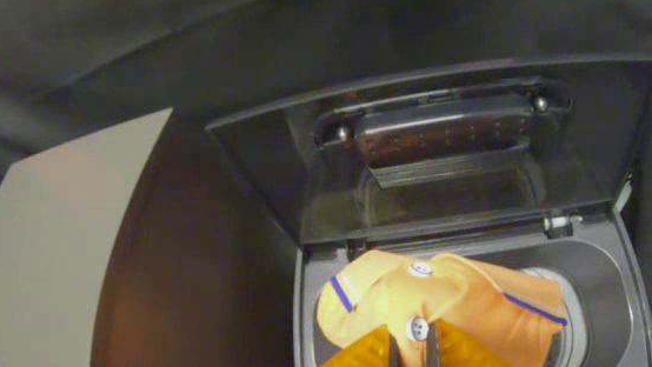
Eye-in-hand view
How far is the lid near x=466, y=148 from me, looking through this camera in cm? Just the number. 28.0
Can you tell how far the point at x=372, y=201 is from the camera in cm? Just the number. 35.5
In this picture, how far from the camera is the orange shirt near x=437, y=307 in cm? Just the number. 13.3
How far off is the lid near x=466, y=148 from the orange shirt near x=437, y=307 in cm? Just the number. 18.3
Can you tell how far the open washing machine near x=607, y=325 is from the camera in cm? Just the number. 29.7
